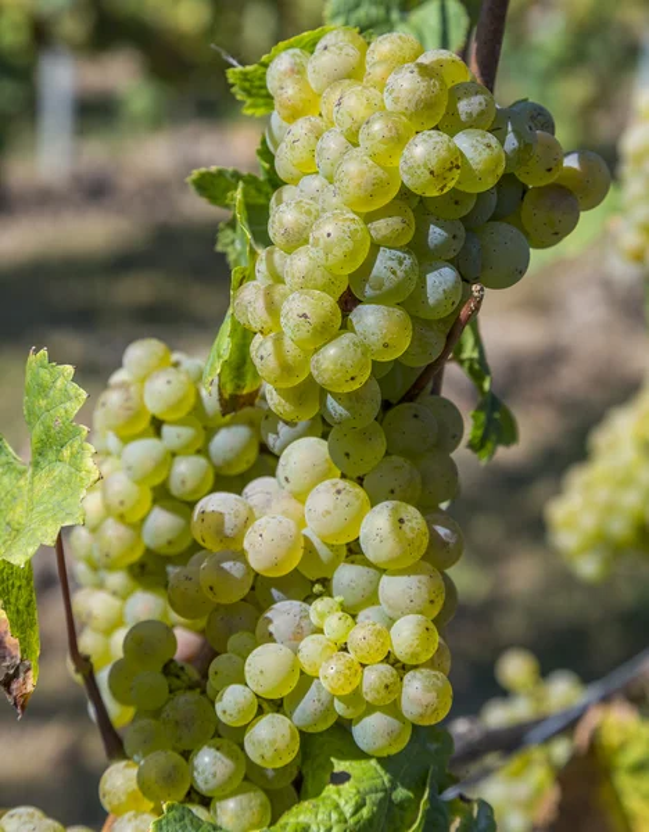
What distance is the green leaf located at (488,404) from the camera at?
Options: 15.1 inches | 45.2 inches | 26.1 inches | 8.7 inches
15.1 inches
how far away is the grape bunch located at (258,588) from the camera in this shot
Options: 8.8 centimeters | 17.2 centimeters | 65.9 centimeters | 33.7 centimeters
33.7 centimeters
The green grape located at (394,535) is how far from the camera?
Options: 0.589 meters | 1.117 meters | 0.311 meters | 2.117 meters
0.311 meters
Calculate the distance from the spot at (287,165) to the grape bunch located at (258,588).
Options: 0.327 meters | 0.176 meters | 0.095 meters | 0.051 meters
0.095 meters
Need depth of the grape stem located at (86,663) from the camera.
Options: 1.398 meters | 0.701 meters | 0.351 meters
0.351 meters
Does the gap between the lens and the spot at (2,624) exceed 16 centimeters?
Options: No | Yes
Yes
